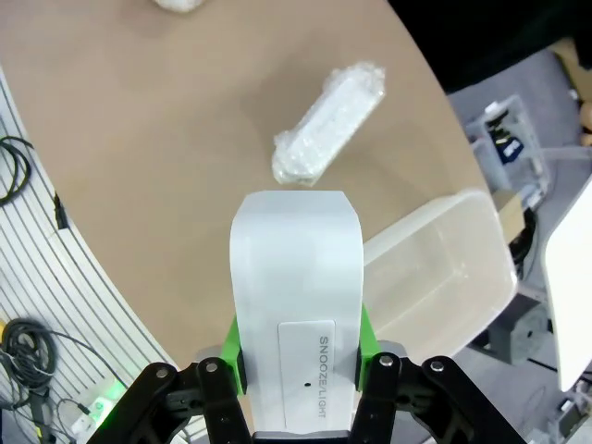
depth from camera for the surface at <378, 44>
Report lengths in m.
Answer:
0.462
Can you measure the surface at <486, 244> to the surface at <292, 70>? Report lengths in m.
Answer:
0.388
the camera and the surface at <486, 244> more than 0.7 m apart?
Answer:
No.
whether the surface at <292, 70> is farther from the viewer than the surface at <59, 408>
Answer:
No.
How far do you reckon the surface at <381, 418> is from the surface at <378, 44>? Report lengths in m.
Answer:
0.518
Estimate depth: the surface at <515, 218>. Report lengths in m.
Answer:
1.363
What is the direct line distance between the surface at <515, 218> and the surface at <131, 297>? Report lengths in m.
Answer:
1.579
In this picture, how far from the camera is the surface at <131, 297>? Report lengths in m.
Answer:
0.447
